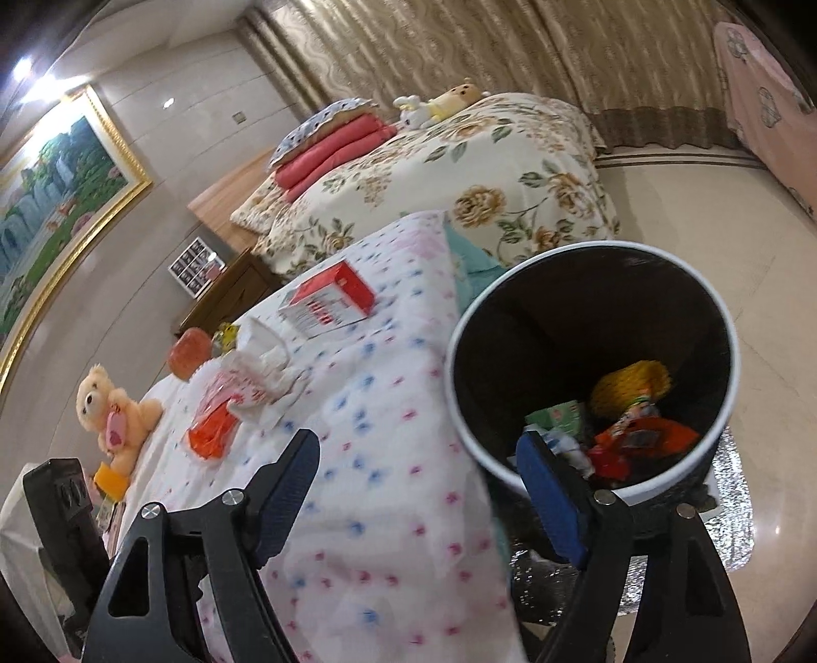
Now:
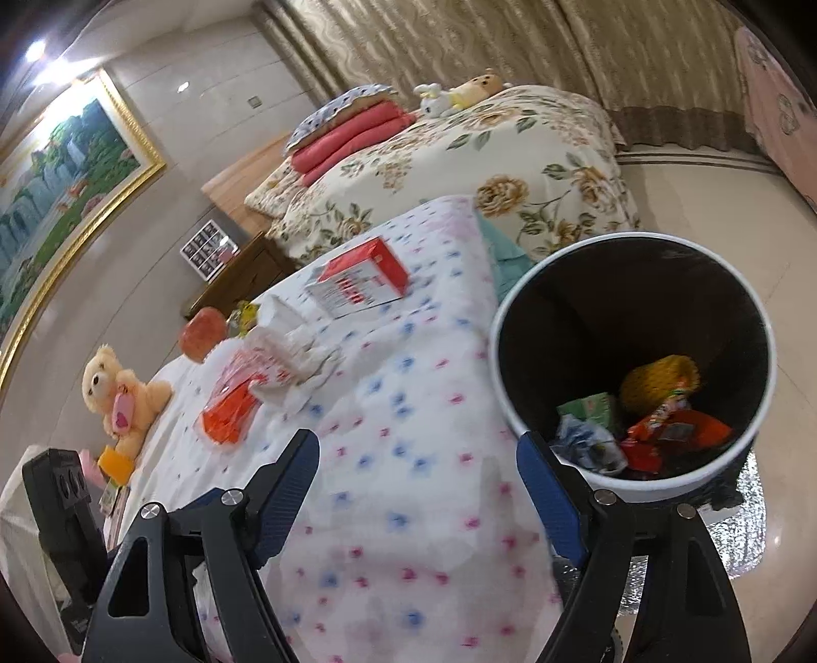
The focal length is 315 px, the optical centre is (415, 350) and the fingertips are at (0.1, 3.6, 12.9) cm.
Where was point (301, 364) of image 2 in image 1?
[274, 384]
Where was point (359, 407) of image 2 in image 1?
[326, 423]
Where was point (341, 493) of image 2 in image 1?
[309, 502]
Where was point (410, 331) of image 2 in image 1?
[371, 351]
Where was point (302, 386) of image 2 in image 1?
[275, 405]
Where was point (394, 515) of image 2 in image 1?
[352, 523]
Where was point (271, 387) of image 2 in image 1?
[247, 406]
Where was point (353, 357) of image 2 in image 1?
[321, 377]
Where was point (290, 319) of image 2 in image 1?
[266, 340]
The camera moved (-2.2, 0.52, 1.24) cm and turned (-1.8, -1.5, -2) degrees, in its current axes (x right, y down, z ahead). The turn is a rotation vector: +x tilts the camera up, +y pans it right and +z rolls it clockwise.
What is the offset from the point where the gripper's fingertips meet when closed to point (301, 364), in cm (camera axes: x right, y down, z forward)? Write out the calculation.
In image 1: (274, 384)
Lens distortion: too large to triangulate
Depth ≈ 21.6 cm
Right of the camera ≈ -8.2 cm
Down from the camera ≈ 1.1 cm
Offset = (right, down, depth) - fingertips = (-8.2, 1.1, 21.6) - (0.1, 3.6, 12.9) = (-8.3, -2.5, 8.7) cm
If I closed now, would that point be between the fingertips? no
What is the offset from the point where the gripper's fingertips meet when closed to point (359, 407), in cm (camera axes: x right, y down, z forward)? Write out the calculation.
In image 1: (326, 423)
Lens distortion: too large to triangulate
Depth ≈ 20.3 cm
Right of the camera ≈ -3.7 cm
Down from the camera ≈ 3.8 cm
Offset = (right, down, depth) - fingertips = (-3.7, 3.8, 20.3) - (0.1, 3.6, 12.9) = (-3.8, 0.2, 7.4) cm
If I closed now, would that point be between the fingertips? no
